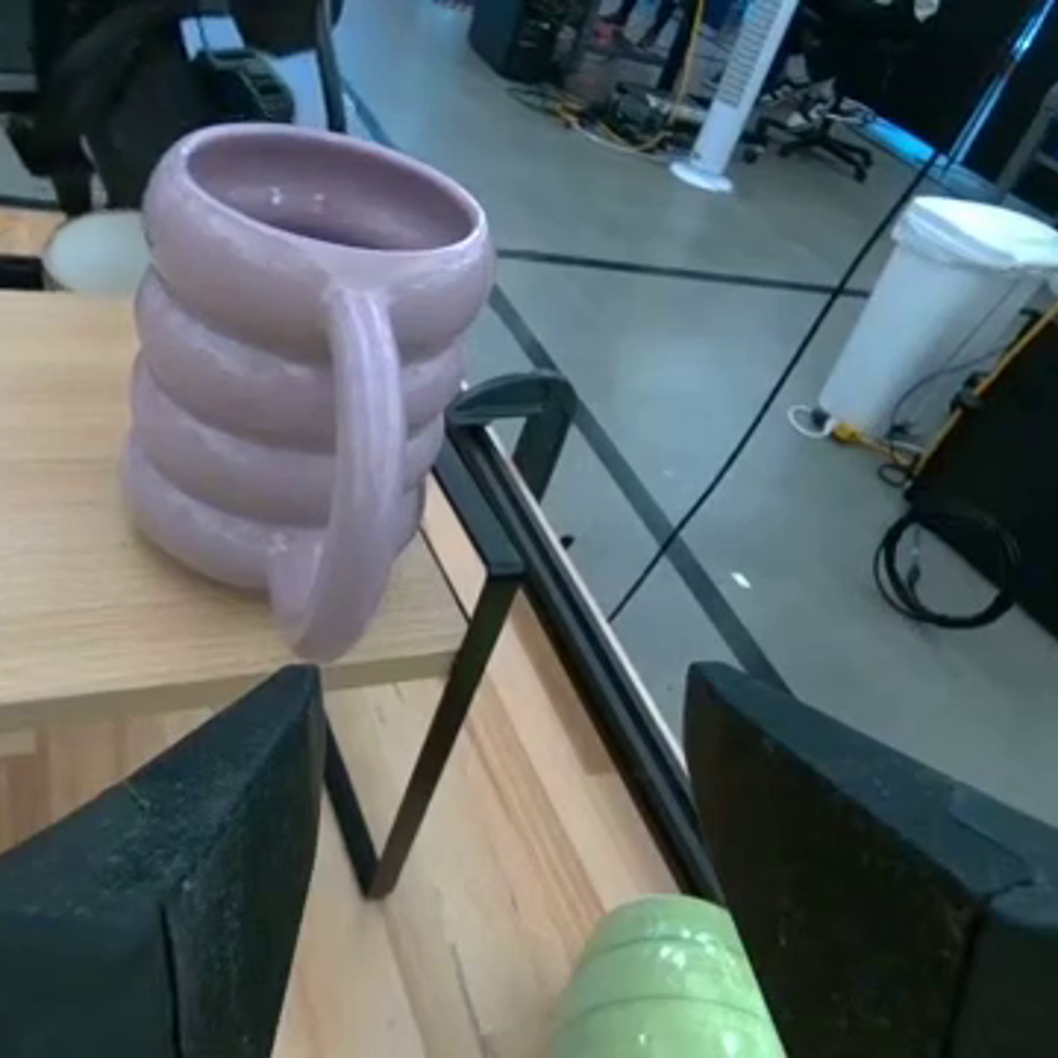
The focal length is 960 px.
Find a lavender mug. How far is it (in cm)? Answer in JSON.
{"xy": [301, 383], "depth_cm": 21.4}
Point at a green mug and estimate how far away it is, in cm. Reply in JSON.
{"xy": [671, 985], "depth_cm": 29.5}
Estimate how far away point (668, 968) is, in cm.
30.2
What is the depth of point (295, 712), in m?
0.090
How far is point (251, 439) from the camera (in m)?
0.226
